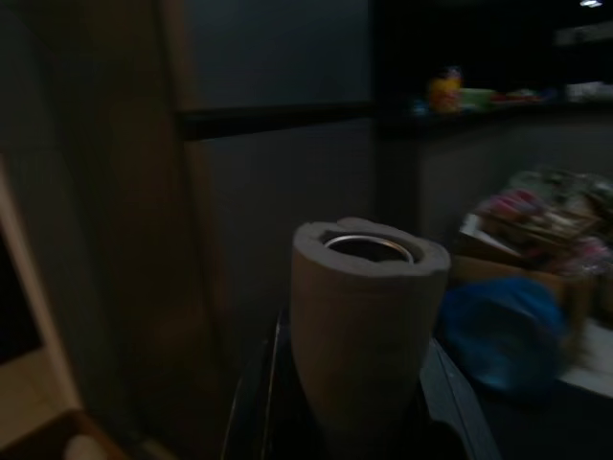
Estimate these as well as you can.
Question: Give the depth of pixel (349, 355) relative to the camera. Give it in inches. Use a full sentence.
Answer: The estimated depth of pixel (349, 355) from the camera is 2.4 inches.

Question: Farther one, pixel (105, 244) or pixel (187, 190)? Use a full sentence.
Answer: Between pixel (105, 244) and pixel (187, 190), the greater distance from the camera belongs to pixel (105, 244).

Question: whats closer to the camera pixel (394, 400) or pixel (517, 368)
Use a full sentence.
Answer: Between pixel (394, 400) and pixel (517, 368), the lens is nearest to pixel (394, 400).

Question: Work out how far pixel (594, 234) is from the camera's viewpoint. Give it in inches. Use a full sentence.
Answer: Seen from the camera, pixel (594, 234) lies at a depth of 50.9 inches.

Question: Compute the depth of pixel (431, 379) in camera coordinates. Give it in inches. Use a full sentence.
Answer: Pixel (431, 379) appears at a camera distance of 2.7 inches.

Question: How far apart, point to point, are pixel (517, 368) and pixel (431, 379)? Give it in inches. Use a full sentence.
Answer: A straight line from pixel (517, 368) to pixel (431, 379) would be 44.0 inches long.

